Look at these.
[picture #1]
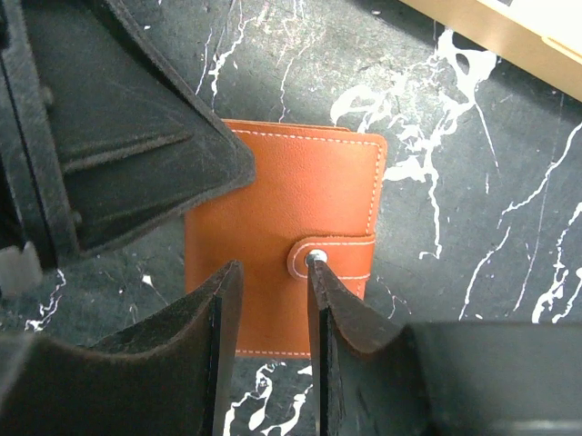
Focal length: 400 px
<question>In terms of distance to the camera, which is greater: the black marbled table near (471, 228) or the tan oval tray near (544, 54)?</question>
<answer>the black marbled table</answer>
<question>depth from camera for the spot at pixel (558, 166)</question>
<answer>18.2 cm</answer>
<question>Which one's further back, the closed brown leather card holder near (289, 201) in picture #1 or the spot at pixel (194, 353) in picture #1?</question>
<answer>the closed brown leather card holder near (289, 201) in picture #1</answer>
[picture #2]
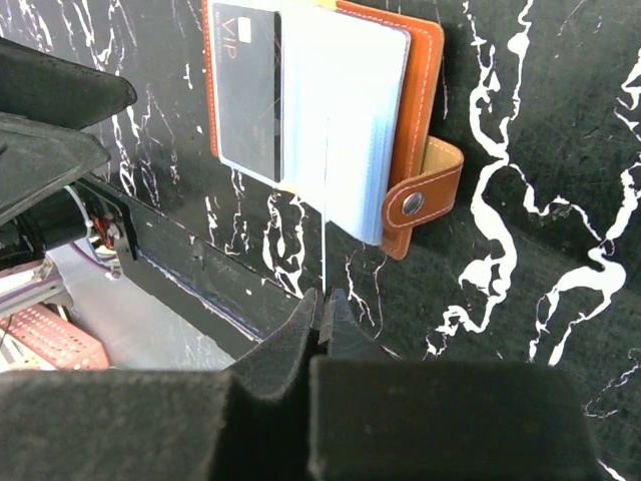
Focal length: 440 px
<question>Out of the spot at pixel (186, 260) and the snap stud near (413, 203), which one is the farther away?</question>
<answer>the spot at pixel (186, 260)</answer>
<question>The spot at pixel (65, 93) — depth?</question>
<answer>23.9 cm</answer>
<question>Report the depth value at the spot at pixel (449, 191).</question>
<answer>17.6 cm</answer>
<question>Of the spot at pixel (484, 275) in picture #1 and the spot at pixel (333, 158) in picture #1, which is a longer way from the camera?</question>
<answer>the spot at pixel (484, 275) in picture #1</answer>
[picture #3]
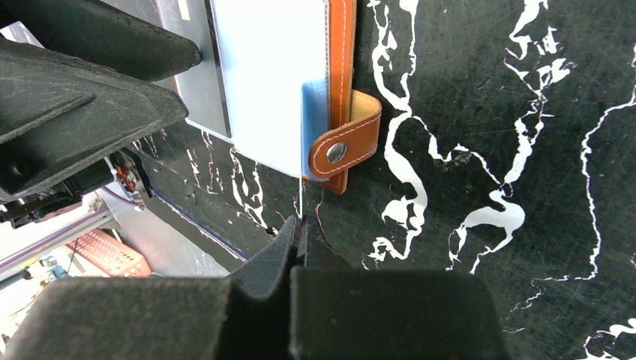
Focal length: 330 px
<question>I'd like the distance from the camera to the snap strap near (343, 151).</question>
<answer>14.2 cm</answer>
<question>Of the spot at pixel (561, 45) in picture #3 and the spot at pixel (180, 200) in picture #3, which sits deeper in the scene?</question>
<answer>the spot at pixel (180, 200) in picture #3</answer>
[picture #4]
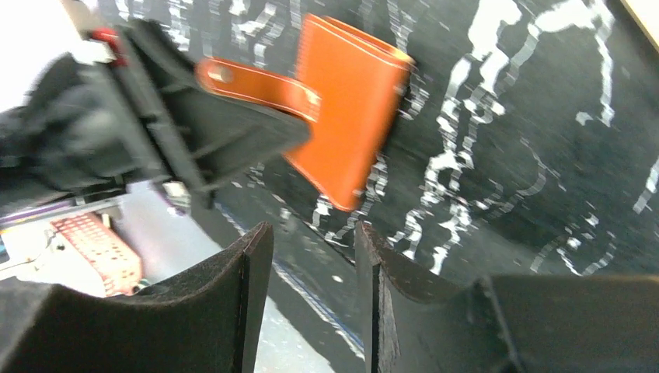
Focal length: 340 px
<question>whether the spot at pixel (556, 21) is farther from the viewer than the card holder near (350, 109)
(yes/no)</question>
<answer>no</answer>
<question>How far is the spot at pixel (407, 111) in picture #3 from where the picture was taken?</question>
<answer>13.9 cm</answer>
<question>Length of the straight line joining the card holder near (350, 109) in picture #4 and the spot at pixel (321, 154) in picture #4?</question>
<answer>4.3 cm</answer>
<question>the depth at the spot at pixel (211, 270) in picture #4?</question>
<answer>8.9 cm</answer>
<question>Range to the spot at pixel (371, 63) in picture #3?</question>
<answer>13.8 cm</answer>
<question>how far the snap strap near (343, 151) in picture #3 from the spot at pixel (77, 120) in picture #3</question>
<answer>11.2 cm</answer>
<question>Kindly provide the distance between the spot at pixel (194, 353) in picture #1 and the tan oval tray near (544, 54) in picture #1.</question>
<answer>14.9 cm</answer>
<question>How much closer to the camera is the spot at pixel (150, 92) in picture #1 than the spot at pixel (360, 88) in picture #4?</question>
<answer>7.5 cm</answer>
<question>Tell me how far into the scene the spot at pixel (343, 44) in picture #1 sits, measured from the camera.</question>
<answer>16.1 cm</answer>
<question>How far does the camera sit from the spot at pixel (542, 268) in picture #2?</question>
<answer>17.4 cm</answer>
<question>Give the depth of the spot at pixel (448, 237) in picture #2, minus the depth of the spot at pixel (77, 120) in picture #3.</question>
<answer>6.6 cm</answer>
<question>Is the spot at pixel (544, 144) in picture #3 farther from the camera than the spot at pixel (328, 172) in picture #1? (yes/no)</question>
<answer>no</answer>
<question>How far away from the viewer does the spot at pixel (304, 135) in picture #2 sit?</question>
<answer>21.2 cm</answer>
